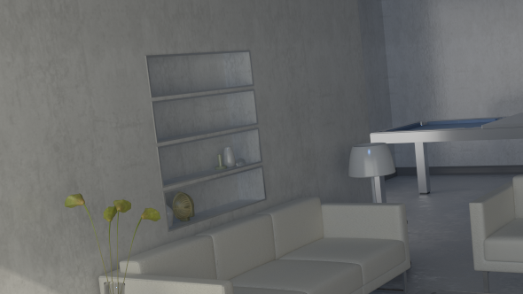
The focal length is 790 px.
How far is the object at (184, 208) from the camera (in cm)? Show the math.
Endpoints: (183, 192), (183, 221)
Physical size ~ 17.5 cm
Size in pixels = 221 - 192 = 29 px
Depth = focal length * physical size / size in pixels = 790 * 17.5 / 29 = 476.7 cm
